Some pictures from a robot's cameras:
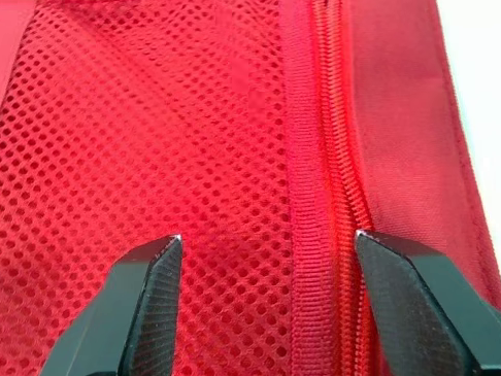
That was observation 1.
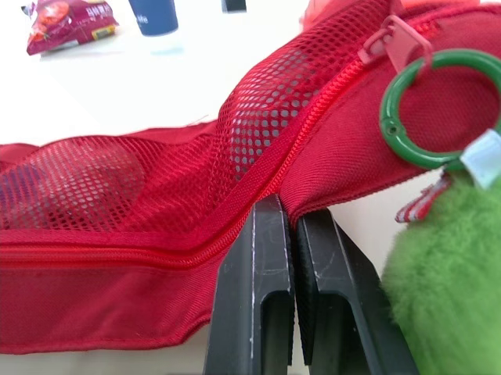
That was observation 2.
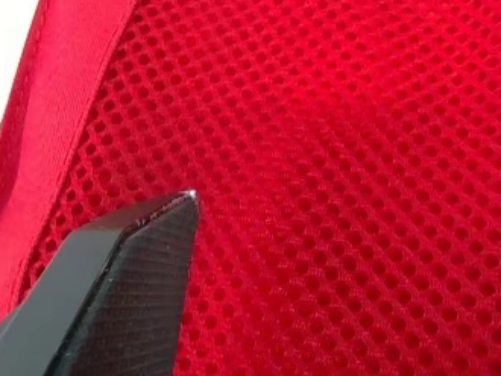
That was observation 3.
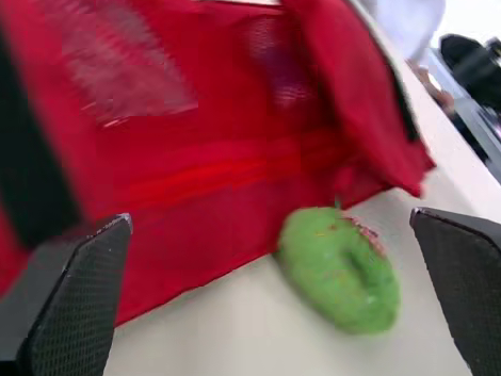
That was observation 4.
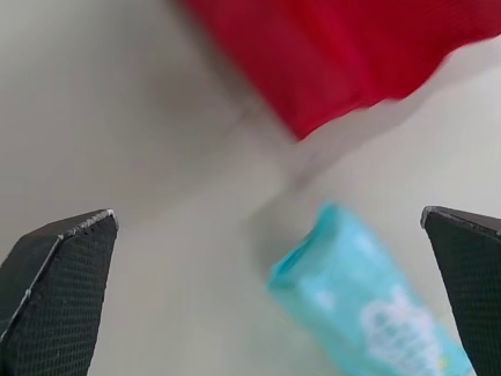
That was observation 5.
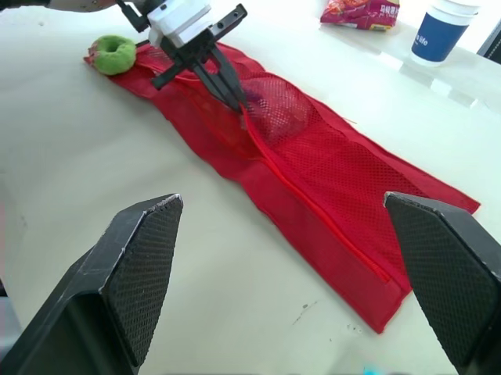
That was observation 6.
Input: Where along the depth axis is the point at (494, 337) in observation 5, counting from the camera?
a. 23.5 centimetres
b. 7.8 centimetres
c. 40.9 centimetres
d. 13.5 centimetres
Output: b. 7.8 centimetres
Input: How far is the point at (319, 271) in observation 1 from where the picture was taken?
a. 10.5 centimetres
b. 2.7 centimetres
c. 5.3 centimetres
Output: a. 10.5 centimetres
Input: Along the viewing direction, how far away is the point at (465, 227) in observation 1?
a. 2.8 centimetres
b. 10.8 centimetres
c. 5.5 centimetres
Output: b. 10.8 centimetres
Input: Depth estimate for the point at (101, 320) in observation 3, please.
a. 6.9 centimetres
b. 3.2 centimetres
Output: a. 6.9 centimetres
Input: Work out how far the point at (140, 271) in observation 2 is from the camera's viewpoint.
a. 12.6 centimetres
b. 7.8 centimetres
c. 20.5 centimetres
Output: a. 12.6 centimetres
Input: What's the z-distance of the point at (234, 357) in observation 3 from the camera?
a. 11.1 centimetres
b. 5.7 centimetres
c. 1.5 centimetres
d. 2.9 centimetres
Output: a. 11.1 centimetres
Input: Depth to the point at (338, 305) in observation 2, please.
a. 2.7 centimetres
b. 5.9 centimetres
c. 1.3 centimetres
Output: b. 5.9 centimetres
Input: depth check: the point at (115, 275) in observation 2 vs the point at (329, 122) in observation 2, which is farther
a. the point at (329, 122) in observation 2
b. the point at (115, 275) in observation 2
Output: b. the point at (115, 275) in observation 2
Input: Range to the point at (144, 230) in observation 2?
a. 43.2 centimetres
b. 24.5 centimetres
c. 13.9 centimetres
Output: c. 13.9 centimetres
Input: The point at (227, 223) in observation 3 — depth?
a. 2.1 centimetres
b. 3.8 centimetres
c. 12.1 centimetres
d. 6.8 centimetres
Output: c. 12.1 centimetres
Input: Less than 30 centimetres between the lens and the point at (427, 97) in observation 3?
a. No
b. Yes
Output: b. Yes
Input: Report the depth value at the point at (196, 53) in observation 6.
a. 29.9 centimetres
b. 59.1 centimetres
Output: a. 29.9 centimetres
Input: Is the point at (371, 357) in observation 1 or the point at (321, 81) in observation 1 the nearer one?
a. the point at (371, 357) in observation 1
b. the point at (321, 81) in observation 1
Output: a. the point at (371, 357) in observation 1
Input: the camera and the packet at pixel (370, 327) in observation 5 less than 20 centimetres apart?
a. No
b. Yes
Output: b. Yes
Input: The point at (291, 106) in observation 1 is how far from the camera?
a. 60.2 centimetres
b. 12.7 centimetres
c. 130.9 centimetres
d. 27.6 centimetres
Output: b. 12.7 centimetres
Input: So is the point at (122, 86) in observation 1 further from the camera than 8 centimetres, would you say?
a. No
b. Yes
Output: b. Yes
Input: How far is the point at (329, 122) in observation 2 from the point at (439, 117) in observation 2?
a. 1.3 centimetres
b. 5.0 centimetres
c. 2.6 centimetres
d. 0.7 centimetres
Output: c. 2.6 centimetres
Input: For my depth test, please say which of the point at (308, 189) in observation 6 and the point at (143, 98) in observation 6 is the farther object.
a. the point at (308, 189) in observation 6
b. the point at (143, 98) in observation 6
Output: b. the point at (143, 98) in observation 6
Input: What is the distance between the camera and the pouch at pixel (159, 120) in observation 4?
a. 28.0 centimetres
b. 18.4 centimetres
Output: b. 18.4 centimetres
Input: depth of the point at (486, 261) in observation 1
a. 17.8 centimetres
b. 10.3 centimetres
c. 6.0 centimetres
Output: b. 10.3 centimetres
